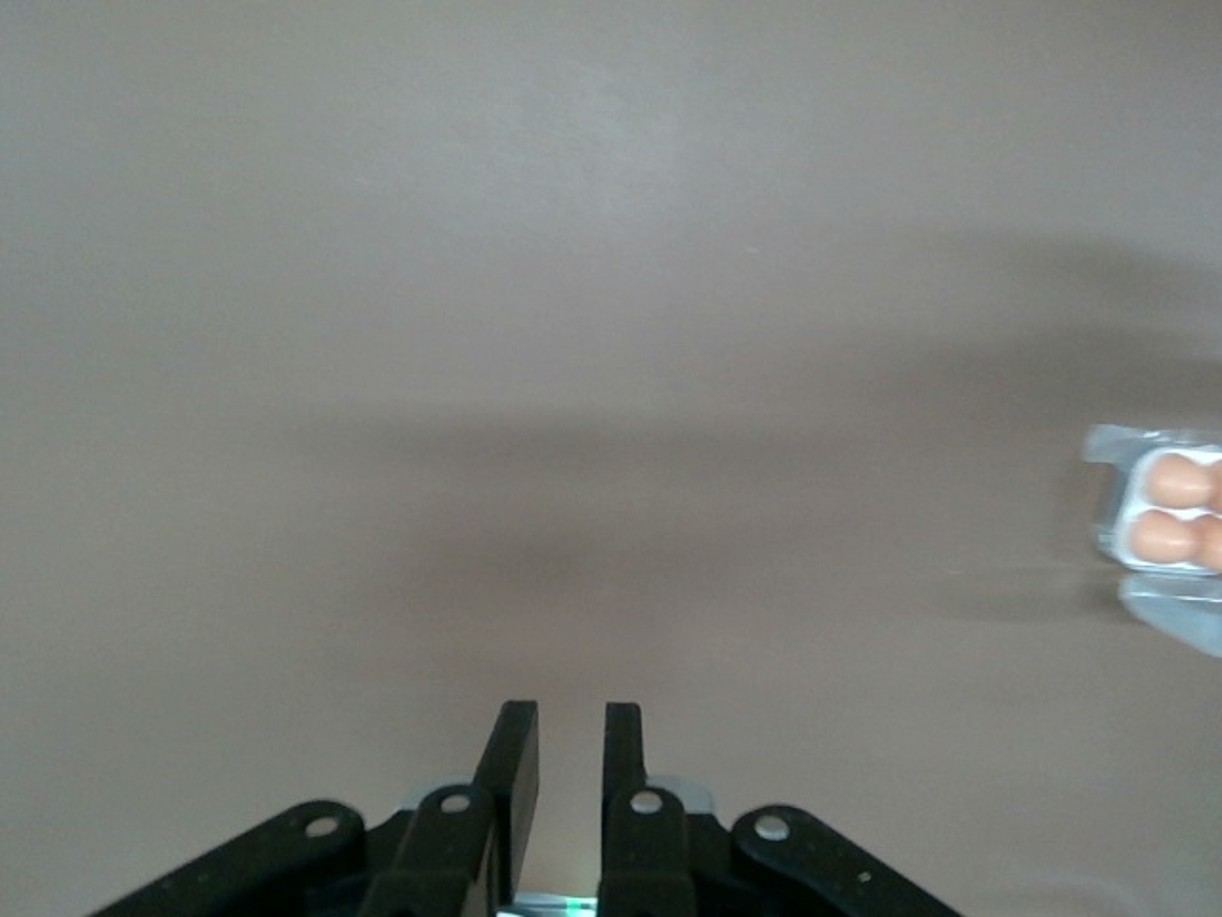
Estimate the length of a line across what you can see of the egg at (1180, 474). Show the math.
Actual size ≈ 3.7 cm
Opposite edges: (1175, 506), (1184, 457)
Size in the image = √((1184 - 1175)² + (506 - 457)²) = 50 px
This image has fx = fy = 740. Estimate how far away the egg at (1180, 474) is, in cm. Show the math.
Distance from the camera = focal length × actual size / size in the image = 740 × 3.7 / 50 = 54.8 cm
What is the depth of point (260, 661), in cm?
59.9
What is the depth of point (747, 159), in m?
0.518
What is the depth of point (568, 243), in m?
0.527
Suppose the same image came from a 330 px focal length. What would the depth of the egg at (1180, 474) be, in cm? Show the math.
Distance from the camera = focal length × actual size / size in the image = 330 × 3.7 / 50 = 24.4 cm
